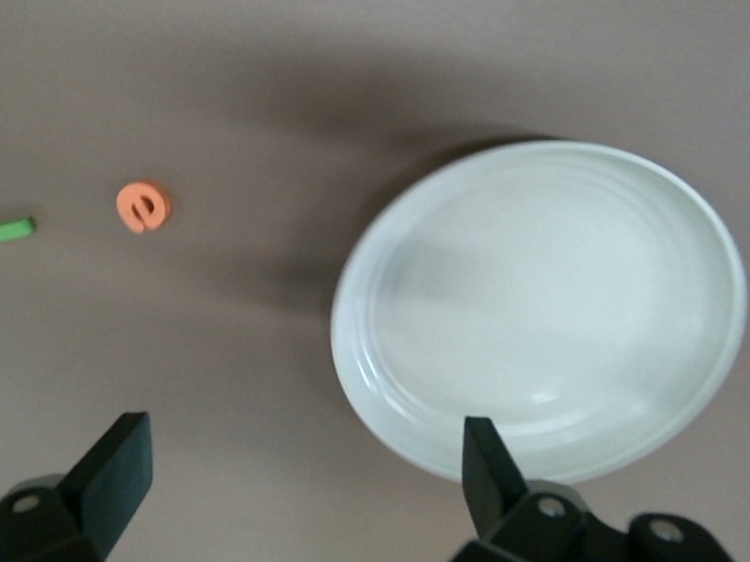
Taken left-right from the claw, the green bar is located 16.2 cm left.
For the fingers to point right at the green bar, the wrist-cam view says move up.
For the fingertips to be even with the green bar, the arm must advance 12.4 cm.
